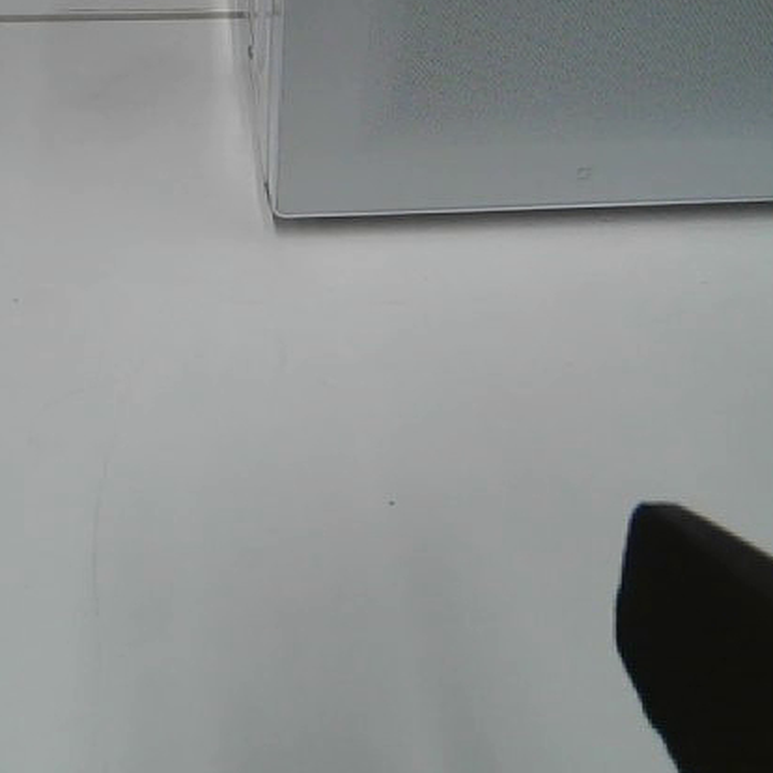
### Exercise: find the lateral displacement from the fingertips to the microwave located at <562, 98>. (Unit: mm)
Roughly 156 mm right for the microwave located at <562, 98>.

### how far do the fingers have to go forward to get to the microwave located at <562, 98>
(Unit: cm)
Something like 38.0 cm.

